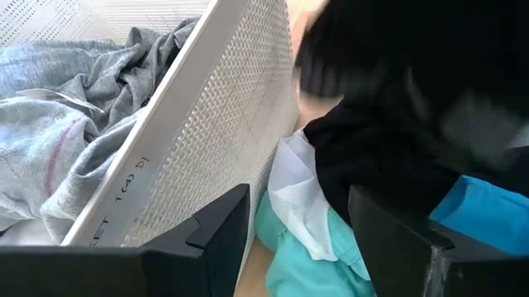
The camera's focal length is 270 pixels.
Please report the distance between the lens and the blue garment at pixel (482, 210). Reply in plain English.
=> Relative to the camera, the blue garment at pixel (482, 210) sits at a depth of 16.6 centimetres.
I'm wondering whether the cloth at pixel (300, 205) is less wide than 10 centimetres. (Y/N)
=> Y
